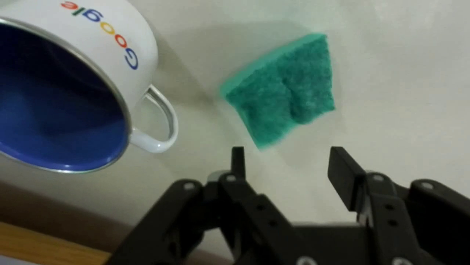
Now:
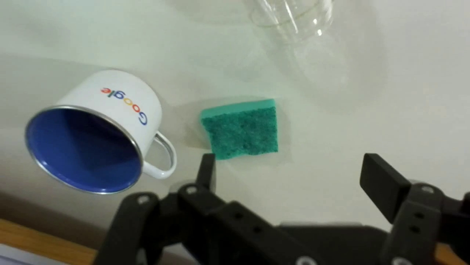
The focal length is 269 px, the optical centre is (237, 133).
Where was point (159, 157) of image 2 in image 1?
[153, 121]
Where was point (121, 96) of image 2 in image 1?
[96, 18]
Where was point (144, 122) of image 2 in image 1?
[134, 65]
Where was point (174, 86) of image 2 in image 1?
[179, 17]
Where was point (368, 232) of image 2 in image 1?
on the gripper
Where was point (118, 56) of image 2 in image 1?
out of view
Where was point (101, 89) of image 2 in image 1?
[62, 3]
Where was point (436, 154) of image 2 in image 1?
out of view
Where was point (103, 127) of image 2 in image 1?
[70, 76]
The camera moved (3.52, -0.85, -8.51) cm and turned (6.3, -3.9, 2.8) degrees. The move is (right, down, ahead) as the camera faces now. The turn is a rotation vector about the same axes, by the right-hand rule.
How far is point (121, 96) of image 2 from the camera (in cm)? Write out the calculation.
Match in image 1: (96, 18)
Lens distortion: small
With the camera's turn undone = (96, 18) rotated by (-6.3, 3.9, -2.8) degrees = (119, 61)
Shift in y = 61 - 96 = -35 px
Pixels from centre = 61 - 133 = -72 px
Depth = (focal length * move down - pixels from centre * move ahead) / shift = (269 * (-0.85) - (-72) * (-8.51)) / (-35) = (-228.65 - 612.72) / (-35) = -841.37 / (-35) = 24.0 cm
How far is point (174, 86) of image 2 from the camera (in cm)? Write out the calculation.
Match in image 1: (179, 17)
Lens distortion: small
With the camera's turn undone = (179, 17) rotated by (-6.3, 3.9, -2.8) degrees = (195, 54)
Shift in y = 54 - 86 = -32 px
Pixels from centre = 54 - 133 = -79 px
Depth = (focal length * move down - pixels from centre * move ahead) / shift = (269 * (-0.85) - (-79) * (-8.51)) / (-32) = (-228.65 - 672.29) / (-32) = -900.94 / (-32) = 28.2 cm
